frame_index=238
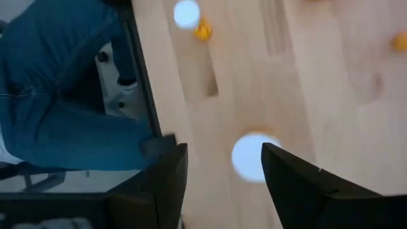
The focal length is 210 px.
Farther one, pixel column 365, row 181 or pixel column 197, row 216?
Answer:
pixel column 197, row 216
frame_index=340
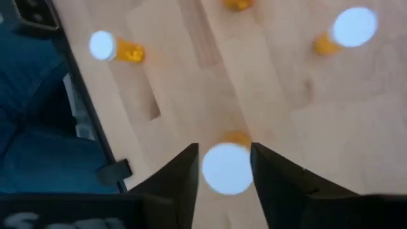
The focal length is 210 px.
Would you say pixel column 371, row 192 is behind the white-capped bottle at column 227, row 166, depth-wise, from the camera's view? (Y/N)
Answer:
Y
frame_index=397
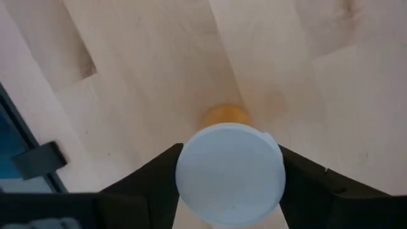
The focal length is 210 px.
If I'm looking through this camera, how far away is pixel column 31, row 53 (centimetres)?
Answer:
16.0 cm
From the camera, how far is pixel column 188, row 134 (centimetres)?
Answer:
15.8 cm
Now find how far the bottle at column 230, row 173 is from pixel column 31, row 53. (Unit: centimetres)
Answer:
18.0 cm
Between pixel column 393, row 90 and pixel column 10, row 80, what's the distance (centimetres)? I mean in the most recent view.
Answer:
28.3 cm
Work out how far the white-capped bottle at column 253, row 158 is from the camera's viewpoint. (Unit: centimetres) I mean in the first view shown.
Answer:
19.0 cm
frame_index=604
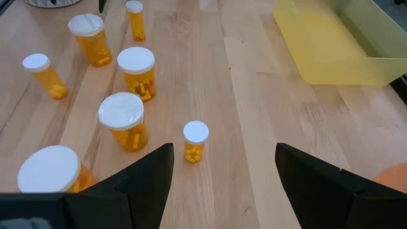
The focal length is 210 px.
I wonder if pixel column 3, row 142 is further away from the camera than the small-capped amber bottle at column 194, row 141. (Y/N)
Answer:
Y
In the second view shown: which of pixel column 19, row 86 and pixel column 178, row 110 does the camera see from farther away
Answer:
pixel column 19, row 86
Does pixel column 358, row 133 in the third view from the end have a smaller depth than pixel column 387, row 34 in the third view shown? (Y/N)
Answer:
N
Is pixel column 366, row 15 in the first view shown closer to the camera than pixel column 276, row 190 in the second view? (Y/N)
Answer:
N
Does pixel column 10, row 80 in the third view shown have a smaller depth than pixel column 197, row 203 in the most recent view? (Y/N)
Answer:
Y
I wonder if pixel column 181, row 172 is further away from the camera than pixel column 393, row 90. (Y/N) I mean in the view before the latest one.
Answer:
N
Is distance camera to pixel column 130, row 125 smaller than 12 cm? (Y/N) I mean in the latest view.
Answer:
N
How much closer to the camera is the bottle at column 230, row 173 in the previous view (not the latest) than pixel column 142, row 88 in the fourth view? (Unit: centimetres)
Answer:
19.9 cm
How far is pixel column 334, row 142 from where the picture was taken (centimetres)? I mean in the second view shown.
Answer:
21.0 cm
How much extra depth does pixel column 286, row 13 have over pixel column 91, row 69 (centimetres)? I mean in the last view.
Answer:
8.1 cm
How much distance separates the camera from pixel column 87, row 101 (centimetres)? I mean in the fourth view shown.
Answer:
29.1 cm
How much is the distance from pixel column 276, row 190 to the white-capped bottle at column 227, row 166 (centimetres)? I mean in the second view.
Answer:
10.1 cm
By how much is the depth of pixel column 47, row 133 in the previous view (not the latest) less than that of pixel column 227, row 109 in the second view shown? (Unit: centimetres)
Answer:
5.1 cm
